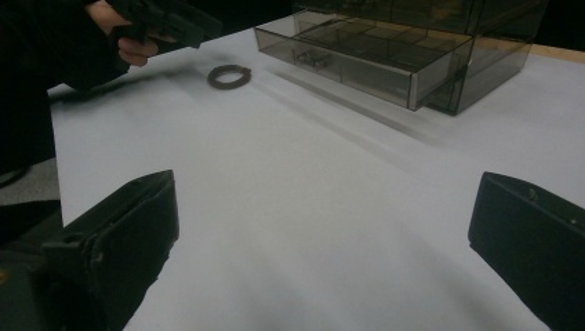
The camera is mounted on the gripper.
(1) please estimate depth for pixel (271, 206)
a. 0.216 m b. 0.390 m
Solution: a
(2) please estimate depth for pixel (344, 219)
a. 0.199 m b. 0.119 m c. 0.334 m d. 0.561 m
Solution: a
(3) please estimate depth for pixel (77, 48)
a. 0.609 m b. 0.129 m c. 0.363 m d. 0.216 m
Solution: c
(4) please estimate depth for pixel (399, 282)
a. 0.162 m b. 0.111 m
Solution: a
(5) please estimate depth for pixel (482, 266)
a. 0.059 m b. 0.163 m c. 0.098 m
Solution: b
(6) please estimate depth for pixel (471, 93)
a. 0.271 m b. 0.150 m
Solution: a
